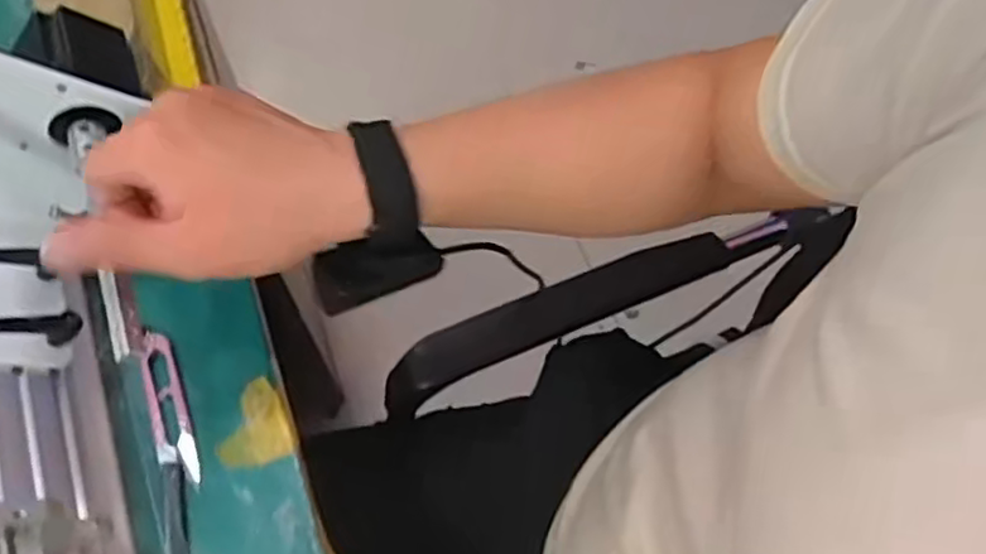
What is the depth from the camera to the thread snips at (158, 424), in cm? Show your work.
Edges: (161, 333), (191, 484)
Real size across the view ~ 9.1 cm
Size in pixels = sqrt((191 - 161)**2 + (484 - 333)**2) = 154 px
Focal length ~ 790 px
Distance = focal length * real size / size in pixels = 790 * 9.1 / 154 = 46.7 cm
